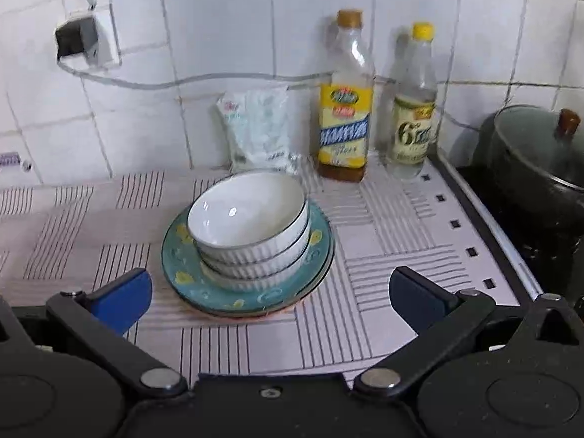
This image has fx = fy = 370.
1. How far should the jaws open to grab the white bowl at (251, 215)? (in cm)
11.7
